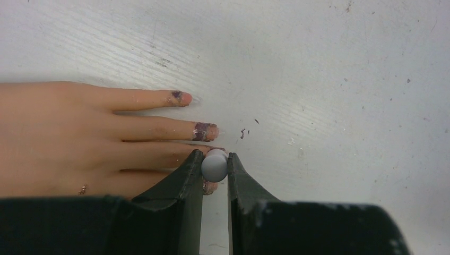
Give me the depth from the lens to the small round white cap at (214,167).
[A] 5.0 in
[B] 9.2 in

[A] 5.0 in

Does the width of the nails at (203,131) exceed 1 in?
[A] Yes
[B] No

[B] No

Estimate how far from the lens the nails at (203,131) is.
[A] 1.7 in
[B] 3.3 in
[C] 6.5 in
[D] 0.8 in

[C] 6.5 in

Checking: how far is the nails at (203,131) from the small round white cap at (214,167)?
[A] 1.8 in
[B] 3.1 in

[A] 1.8 in

